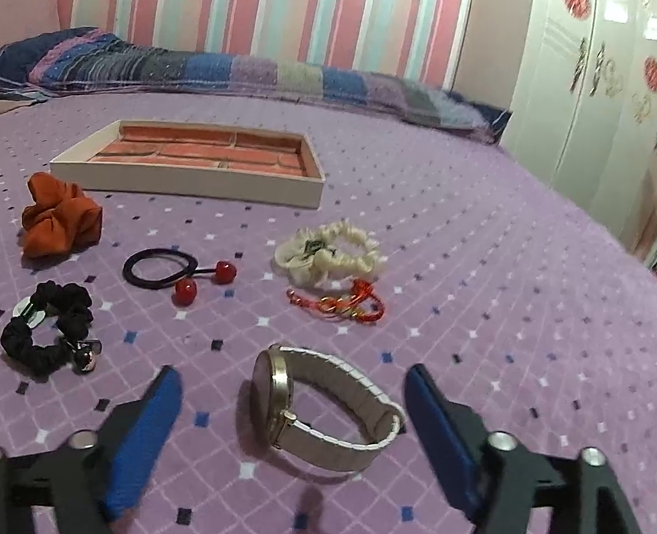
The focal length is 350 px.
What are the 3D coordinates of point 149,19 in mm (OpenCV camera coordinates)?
(-883, -1317, 1333)

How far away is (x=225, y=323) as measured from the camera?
21.3 centimetres

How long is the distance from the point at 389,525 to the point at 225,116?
2.654 feet

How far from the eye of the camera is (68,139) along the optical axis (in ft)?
1.61

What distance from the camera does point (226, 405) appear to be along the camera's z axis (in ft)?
0.54

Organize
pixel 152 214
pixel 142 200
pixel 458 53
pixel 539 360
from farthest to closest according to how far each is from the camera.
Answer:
1. pixel 458 53
2. pixel 142 200
3. pixel 152 214
4. pixel 539 360

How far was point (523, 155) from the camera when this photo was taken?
139.3cm

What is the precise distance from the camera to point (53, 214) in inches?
8.45

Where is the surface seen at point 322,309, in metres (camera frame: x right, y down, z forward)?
(-0.004, 0.030, 0.246)

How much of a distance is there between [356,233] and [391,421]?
172 mm

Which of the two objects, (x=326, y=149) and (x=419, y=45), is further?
(x=419, y=45)

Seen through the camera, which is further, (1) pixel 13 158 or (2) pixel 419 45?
(2) pixel 419 45

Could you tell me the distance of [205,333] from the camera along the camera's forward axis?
7.94 inches

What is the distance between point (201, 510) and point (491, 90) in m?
1.79

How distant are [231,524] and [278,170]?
17.50 inches

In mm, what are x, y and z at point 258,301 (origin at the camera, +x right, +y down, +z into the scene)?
(-48, 24, 238)

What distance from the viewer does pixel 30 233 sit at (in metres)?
0.20

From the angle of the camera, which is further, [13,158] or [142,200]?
[13,158]

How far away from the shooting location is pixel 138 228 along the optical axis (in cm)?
28.4

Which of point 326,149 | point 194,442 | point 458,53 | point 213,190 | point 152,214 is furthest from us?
point 458,53

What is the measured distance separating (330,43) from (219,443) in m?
1.90

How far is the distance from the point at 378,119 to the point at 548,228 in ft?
2.48

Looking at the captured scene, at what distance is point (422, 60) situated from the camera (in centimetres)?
167.1
